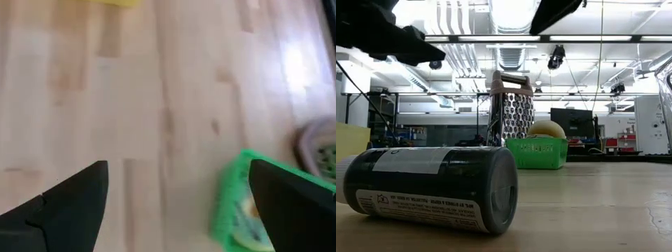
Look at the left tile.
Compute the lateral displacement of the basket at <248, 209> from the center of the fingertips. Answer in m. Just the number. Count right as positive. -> +0.086
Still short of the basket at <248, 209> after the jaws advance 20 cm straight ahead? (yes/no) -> no
